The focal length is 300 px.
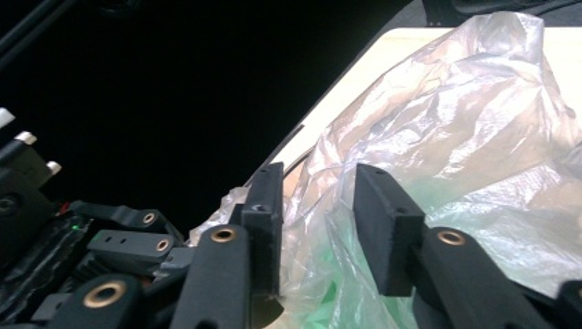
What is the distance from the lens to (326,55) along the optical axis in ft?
3.78

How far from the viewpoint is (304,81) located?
1.14 m

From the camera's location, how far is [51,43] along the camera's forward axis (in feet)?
2.29

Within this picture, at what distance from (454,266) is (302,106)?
114.2 cm

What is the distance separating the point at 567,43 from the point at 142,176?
99.5cm

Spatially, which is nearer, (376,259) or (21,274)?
(376,259)

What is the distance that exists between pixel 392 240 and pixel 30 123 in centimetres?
95.2

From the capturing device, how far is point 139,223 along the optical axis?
0.14m

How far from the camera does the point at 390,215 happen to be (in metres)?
0.07

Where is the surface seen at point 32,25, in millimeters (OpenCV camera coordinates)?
(-579, -312, 665)

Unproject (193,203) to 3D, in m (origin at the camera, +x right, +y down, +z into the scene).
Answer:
(-0.349, 0.138, 1.067)

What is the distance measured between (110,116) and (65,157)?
162 mm

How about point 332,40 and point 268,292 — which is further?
point 332,40

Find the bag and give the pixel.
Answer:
[445, 117]

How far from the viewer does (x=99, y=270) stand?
140 millimetres

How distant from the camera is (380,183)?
0.293 feet

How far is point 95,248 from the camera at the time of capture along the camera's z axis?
0.14 metres

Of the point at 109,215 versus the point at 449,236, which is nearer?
the point at 449,236
